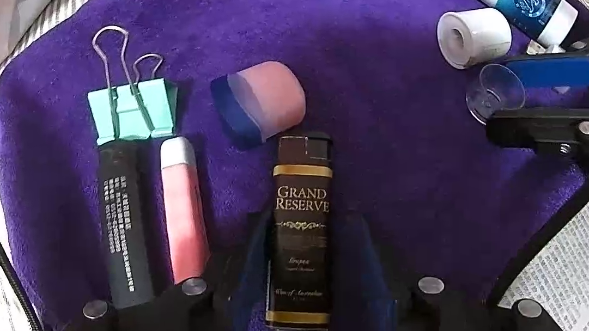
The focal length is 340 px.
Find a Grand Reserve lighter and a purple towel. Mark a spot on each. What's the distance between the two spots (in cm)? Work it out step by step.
Grand Reserve lighter: at (301, 233), depth ≈ 11.7 cm
Purple towel: at (344, 5), depth ≈ 18.3 cm
Offset in the image plane ≈ 11.4 cm
Depth offset = 18.3 - 11.7 = 6.6 cm
Distance = √(offset in the image plane² + depth offset²) = √(11.4² + 6.6²) = 13.2 cm
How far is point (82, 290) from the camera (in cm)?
9.9
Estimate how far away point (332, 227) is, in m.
0.125
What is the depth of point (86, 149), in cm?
13.8
